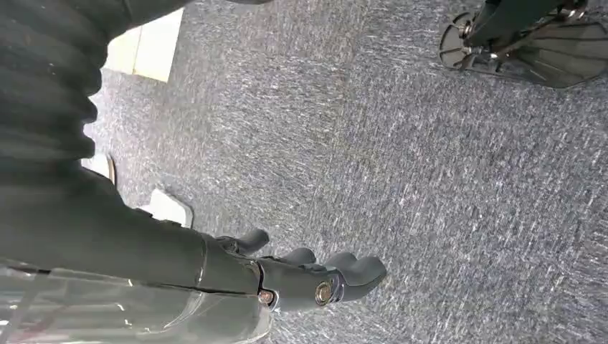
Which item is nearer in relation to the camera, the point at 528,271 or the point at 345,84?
the point at 528,271

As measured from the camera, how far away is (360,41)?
0.659 m

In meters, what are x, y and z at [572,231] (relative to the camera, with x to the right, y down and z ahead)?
(0.392, 0.084, 0.449)

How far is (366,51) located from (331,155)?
234 millimetres

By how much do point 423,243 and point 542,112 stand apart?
0.289m

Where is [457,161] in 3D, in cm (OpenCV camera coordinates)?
(27.0, -2.3, 54.6)

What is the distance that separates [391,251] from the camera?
2.053 feet

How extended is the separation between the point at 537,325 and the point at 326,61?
63.0 cm

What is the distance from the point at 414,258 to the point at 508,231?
170 millimetres

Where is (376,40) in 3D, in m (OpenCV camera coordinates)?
(0.148, -0.276, 0.637)

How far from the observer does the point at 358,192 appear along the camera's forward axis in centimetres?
67.2

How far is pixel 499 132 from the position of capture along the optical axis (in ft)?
1.652

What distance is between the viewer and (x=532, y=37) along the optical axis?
0.432 metres

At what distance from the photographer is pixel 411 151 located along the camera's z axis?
1.957 ft

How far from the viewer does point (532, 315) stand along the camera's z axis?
1.576ft

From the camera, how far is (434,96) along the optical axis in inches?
22.35

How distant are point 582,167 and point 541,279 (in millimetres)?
179

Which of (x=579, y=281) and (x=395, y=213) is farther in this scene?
(x=395, y=213)

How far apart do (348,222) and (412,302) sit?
202 millimetres

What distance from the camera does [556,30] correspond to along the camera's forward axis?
426 millimetres
